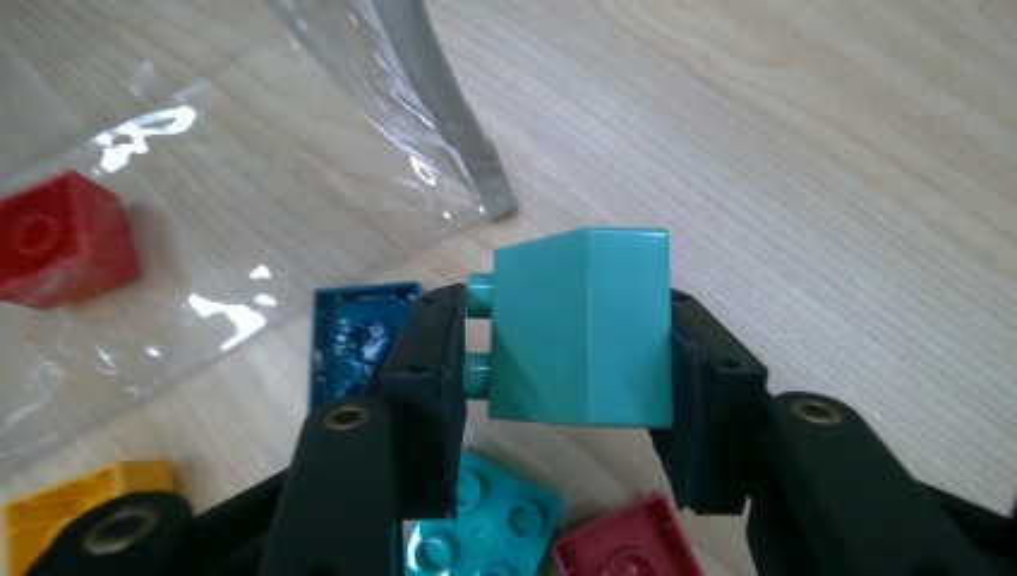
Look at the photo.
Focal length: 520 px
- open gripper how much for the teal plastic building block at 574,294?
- around 1.2 inches
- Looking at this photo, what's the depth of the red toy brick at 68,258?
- around 6.1 inches
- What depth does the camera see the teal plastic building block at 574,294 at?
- around 3.4 inches
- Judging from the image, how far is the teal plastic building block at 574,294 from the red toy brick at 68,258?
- around 6.3 inches
